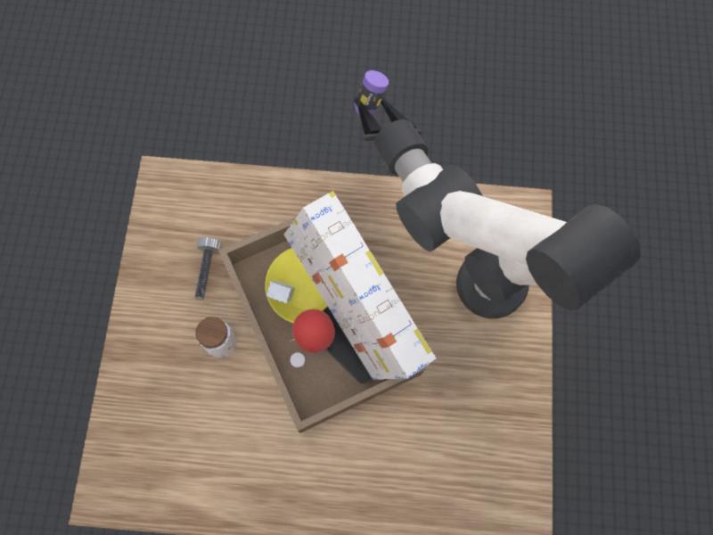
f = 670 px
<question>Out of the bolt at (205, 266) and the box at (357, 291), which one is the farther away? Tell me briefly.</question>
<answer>It would be the bolt.</answer>
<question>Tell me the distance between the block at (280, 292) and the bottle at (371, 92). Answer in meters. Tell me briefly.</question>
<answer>0.42 m or so.</answer>
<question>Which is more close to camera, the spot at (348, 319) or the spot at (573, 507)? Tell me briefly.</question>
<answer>The spot at (348, 319), by the look of it.</answer>
